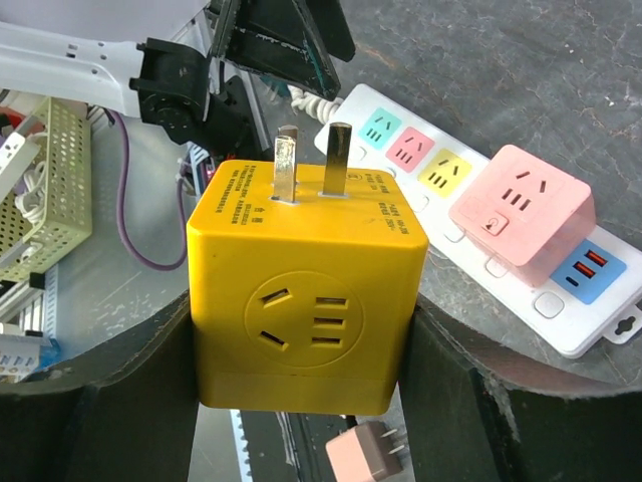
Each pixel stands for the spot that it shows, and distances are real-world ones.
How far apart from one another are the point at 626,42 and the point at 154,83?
413 millimetres

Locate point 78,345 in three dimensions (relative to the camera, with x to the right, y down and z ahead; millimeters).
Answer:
(-358, 155, 624)

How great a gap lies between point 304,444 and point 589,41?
414mm

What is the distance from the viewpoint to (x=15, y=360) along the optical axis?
0.591 m

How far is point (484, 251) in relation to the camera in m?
0.315

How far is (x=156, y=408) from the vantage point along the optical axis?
90 millimetres

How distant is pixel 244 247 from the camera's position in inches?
4.01

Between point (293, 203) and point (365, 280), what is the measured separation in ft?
0.097

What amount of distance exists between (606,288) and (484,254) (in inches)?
3.04

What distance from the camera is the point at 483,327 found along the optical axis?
33.5 cm

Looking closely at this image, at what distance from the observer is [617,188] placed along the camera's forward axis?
1.030 feet

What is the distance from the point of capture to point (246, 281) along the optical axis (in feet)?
0.347

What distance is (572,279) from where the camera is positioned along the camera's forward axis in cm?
28.6

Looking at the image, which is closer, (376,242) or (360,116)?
(376,242)

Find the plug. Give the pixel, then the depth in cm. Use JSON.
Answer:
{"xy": [304, 301], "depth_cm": 10.9}

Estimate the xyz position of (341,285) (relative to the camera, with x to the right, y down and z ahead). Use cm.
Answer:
(0.5, 1.1, 10.7)

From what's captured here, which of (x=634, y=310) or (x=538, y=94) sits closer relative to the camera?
(x=634, y=310)

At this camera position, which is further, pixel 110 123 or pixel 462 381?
pixel 110 123
